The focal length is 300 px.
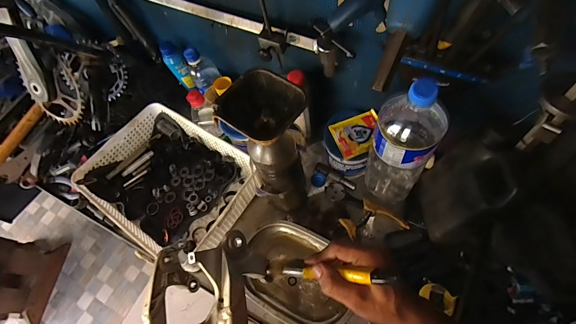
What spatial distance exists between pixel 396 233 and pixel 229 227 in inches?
12.59

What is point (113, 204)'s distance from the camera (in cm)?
64.5

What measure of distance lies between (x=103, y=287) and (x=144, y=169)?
3.618ft

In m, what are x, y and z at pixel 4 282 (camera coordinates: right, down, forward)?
(-1.219, 0.518, 1.289)

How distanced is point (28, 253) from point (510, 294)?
1793 mm

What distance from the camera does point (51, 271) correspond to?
1.48 m

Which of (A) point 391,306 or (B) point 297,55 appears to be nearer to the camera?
(A) point 391,306

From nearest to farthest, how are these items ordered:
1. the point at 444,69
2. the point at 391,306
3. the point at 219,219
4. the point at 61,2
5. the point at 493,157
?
the point at 391,306
the point at 444,69
the point at 493,157
the point at 219,219
the point at 61,2

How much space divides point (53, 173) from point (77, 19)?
0.44 meters

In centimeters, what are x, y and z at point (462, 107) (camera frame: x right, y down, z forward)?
(27.6, -8.7, 47.6)

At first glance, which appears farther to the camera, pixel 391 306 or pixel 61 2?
pixel 61 2

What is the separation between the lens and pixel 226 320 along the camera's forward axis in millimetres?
325

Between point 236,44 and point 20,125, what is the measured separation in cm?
58.4

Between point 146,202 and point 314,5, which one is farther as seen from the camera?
point 146,202

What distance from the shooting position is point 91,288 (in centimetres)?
144.2

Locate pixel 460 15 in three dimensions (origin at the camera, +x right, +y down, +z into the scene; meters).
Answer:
(0.174, -0.148, 0.303)

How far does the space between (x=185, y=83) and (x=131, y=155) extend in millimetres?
215

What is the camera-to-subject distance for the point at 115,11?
26.05 inches

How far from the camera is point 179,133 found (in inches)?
27.91

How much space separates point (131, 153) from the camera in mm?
695

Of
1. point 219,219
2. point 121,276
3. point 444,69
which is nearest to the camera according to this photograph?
point 444,69

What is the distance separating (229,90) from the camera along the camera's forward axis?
0.37 metres

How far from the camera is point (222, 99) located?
358 mm
